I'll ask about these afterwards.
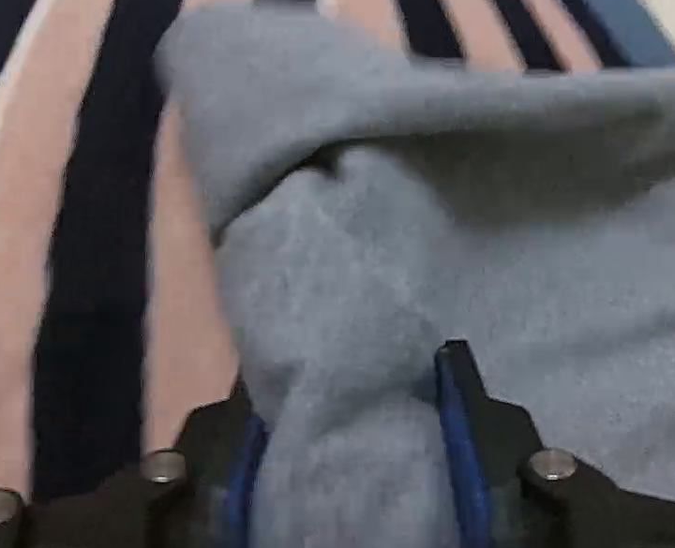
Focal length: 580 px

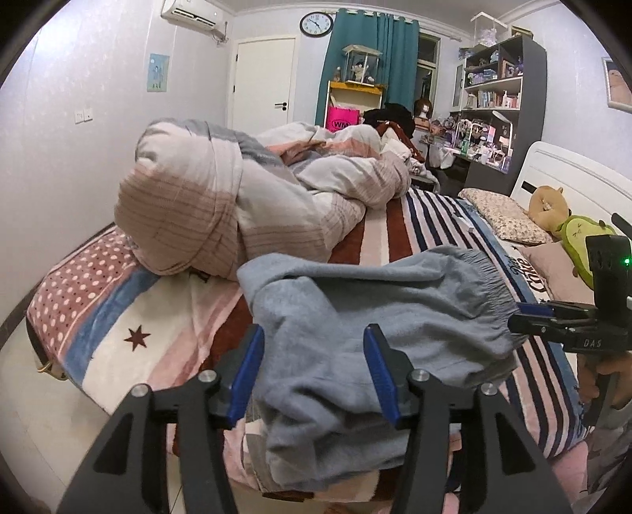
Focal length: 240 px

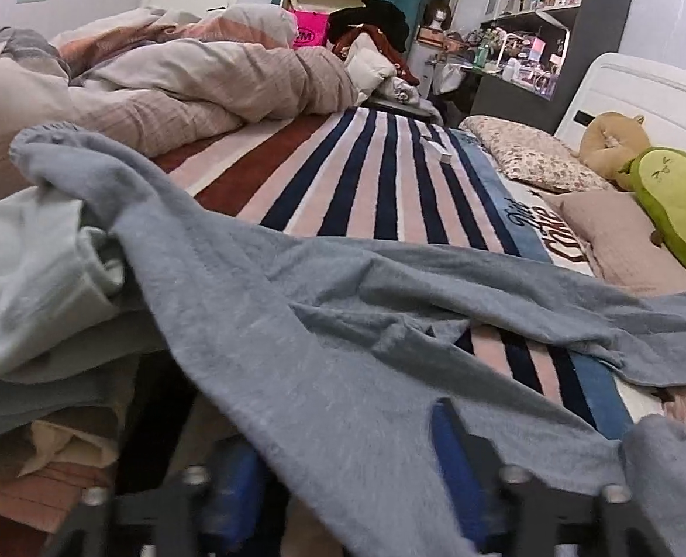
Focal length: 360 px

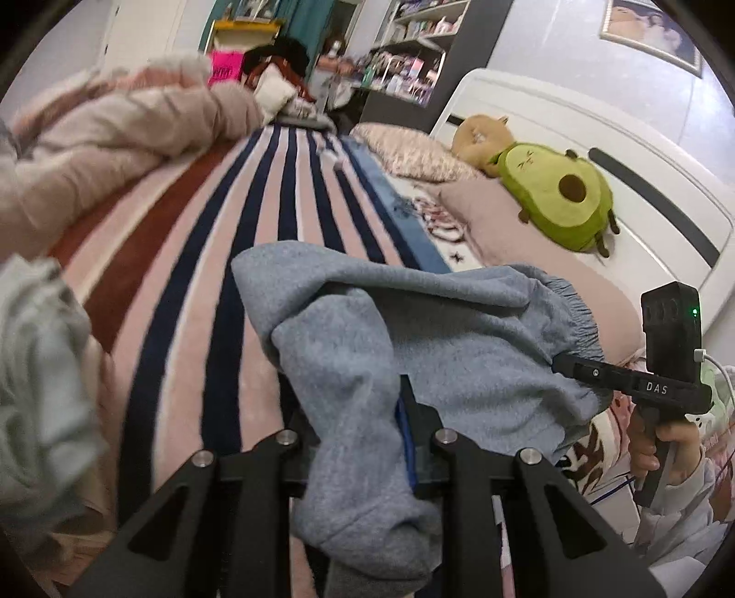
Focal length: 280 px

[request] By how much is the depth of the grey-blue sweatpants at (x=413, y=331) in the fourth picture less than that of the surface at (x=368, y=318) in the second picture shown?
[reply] 43 mm
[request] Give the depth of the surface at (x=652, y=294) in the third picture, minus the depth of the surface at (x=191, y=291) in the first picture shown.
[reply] 228 mm
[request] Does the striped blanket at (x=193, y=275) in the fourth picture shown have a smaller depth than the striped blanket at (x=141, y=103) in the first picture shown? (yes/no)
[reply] no
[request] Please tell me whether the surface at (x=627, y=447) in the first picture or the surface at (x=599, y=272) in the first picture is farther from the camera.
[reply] the surface at (x=599, y=272) in the first picture
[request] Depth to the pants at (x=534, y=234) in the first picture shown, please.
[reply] 172 mm
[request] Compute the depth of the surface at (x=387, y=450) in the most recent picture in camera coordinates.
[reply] 79 mm
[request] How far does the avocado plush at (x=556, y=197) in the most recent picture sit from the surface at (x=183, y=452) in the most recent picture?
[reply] 858 mm
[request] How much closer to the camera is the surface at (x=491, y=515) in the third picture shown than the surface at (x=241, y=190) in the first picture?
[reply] 87 mm
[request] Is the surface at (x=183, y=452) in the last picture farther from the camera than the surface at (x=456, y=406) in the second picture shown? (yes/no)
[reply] yes
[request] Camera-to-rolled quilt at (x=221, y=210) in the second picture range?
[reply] 365 mm
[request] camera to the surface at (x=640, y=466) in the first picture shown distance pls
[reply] 152 mm
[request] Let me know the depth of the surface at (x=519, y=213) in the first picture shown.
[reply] 170 mm
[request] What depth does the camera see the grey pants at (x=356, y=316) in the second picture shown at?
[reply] 202 mm
